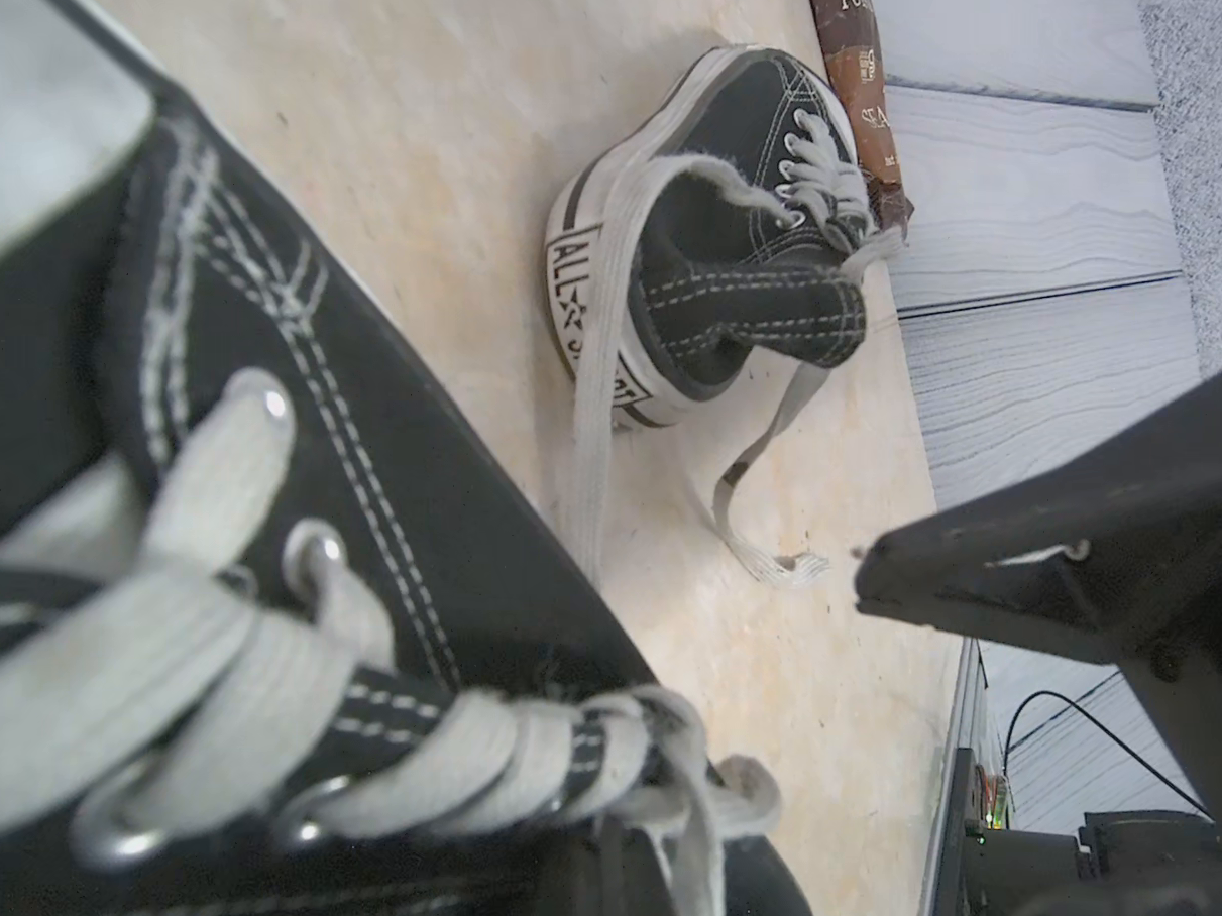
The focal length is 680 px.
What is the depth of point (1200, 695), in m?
0.132
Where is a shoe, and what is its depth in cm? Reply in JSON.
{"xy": [718, 216], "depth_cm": 17.2}
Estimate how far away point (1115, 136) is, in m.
0.555
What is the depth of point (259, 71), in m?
0.106
